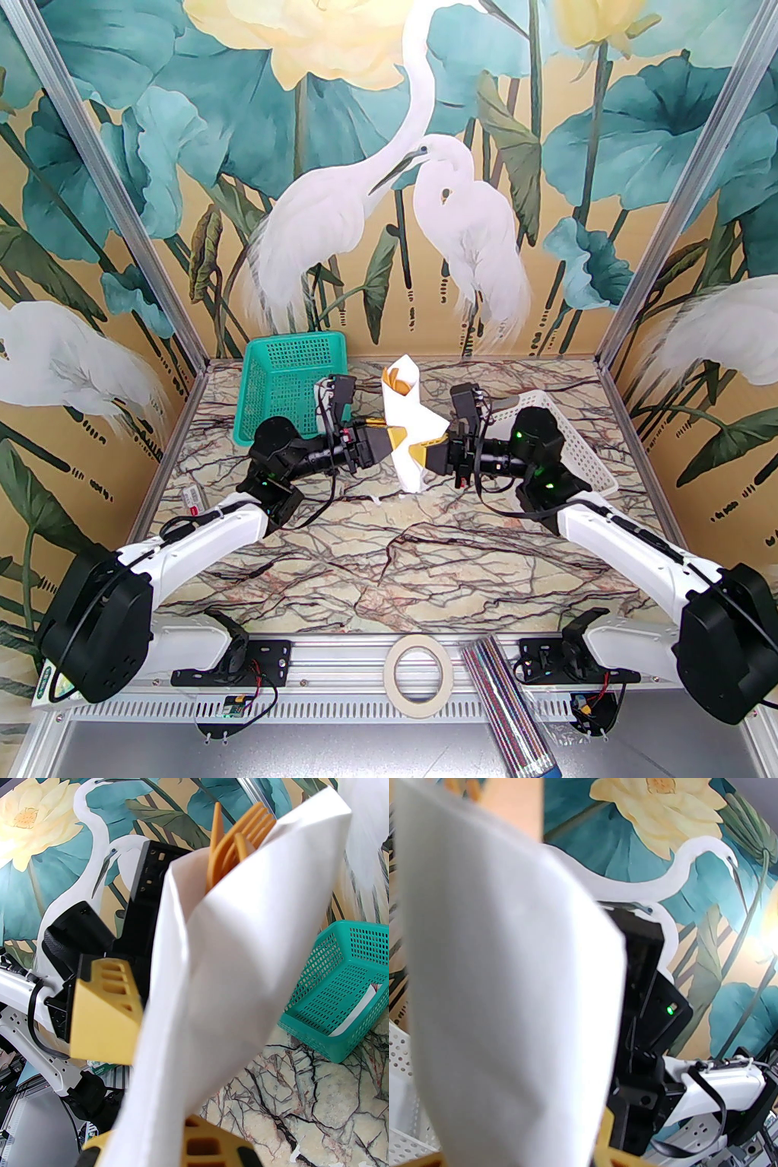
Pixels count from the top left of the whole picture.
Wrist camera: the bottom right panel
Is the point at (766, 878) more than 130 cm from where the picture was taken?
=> nope
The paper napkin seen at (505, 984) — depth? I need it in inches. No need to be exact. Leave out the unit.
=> 2
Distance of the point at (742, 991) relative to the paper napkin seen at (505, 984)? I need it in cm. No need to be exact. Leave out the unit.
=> 79
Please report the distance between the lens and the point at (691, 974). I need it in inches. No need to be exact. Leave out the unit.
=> 29
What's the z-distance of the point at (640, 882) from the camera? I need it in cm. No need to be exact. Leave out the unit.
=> 70
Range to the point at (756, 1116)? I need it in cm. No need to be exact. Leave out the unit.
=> 39
